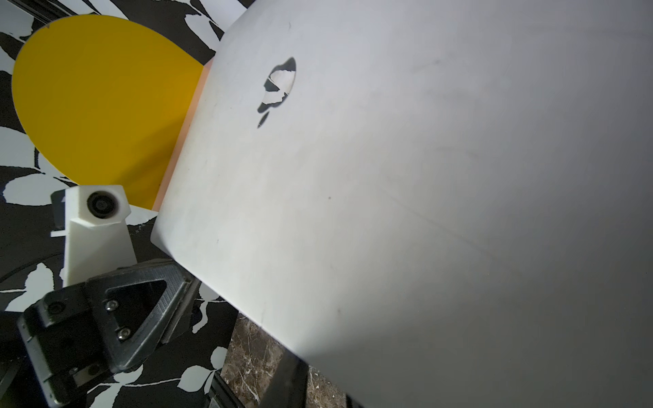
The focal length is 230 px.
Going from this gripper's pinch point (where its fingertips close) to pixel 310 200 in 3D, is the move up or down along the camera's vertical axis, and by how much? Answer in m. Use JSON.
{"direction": "up", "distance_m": 0.054}

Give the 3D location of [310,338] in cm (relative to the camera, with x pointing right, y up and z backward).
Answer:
(-0.4, -4.0, -7.6)

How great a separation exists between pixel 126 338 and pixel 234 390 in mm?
693

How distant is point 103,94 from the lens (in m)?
0.253

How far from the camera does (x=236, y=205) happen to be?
0.127 m

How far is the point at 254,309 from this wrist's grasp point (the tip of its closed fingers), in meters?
0.032

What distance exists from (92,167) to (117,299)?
6.90 inches

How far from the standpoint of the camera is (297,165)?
10.5cm

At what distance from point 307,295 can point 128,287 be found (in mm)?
160

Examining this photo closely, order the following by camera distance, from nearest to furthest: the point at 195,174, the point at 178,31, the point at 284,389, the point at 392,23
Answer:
1. the point at 284,389
2. the point at 392,23
3. the point at 195,174
4. the point at 178,31

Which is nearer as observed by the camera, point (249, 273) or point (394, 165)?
point (394, 165)

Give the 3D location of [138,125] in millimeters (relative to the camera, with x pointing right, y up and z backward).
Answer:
(-223, 94, -276)

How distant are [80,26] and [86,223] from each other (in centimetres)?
21.1

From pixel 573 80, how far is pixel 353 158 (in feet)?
0.183

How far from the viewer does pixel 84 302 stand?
0.157 m

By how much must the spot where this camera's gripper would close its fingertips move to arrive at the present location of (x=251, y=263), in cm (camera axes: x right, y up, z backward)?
(-3.4, 2.7, -1.0)

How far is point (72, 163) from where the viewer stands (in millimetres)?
239

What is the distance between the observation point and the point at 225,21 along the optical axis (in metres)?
0.380

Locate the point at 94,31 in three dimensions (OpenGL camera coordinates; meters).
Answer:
(-0.246, 0.178, -0.245)

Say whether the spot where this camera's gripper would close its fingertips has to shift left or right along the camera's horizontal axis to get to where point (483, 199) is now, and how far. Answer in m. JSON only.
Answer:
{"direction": "right", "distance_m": 0.036}

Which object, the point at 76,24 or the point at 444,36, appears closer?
the point at 444,36

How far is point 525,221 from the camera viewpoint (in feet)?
0.154

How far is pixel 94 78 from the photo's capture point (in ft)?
0.811

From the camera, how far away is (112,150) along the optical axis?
0.853 feet

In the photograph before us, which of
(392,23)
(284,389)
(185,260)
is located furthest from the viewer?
(185,260)

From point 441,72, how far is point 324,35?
0.074 meters

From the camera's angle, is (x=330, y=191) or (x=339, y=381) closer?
(x=339, y=381)
